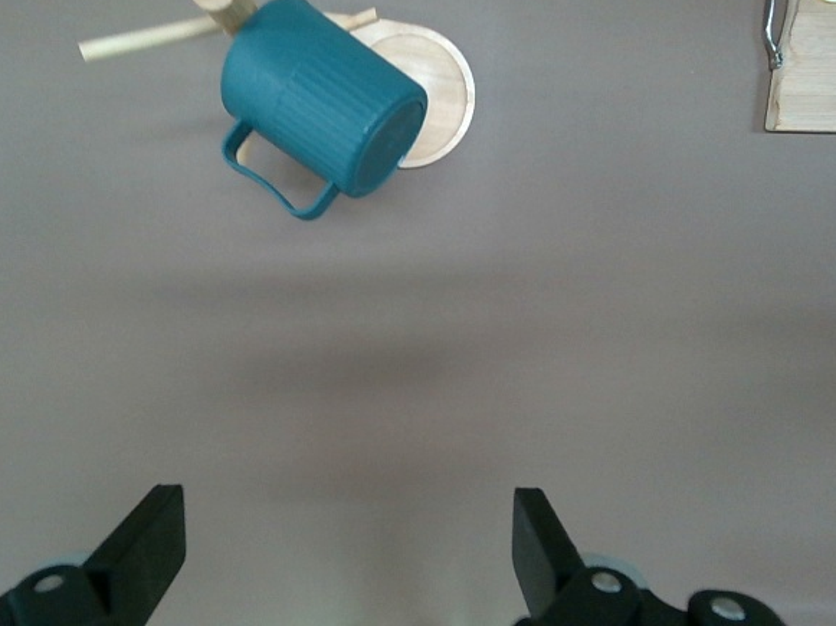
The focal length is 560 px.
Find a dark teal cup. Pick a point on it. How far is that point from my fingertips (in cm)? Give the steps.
Where the fingertips would meet: at (352, 497), depth ≈ 16.4 cm
Dark teal cup: at (301, 85), depth ≈ 29.5 cm
Forward = object depth - fingertip depth = 29.5 - 16.4 = 13.1 cm
Right of the fingertips ≈ -3.5 cm
Down from the fingertips ≈ -16.9 cm
Distance = √(forward² + right² + down²) = √(13.1² + (-3.5)² + (-16.9)²) = 21.7 cm
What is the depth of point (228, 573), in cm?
66.5
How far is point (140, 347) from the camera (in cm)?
60.1
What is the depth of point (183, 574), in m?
0.663
